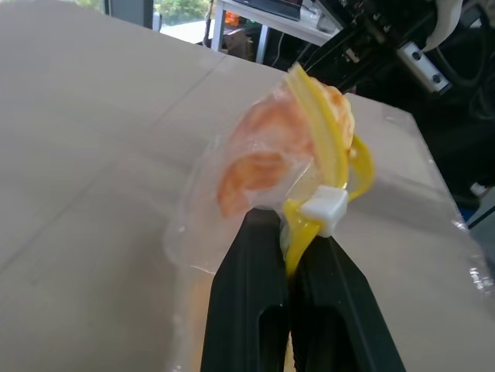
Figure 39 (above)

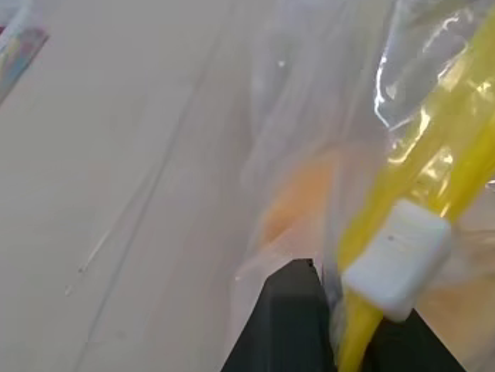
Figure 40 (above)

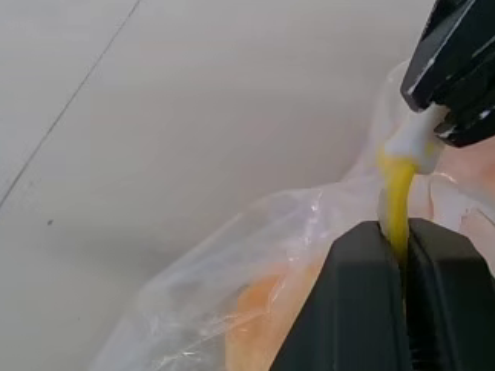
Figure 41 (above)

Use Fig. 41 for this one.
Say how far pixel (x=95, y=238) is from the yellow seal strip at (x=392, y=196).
5.6 inches
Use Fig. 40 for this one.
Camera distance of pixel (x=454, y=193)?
2.6 inches
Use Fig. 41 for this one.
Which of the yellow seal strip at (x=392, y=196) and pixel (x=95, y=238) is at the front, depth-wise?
the yellow seal strip at (x=392, y=196)
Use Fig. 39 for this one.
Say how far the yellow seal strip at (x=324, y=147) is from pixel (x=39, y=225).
9.1 inches
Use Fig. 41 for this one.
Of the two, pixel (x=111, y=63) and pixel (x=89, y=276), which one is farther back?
pixel (x=111, y=63)
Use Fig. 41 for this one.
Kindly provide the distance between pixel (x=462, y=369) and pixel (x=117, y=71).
8.3 inches
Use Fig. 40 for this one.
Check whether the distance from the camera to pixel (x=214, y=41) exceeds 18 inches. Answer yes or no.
no
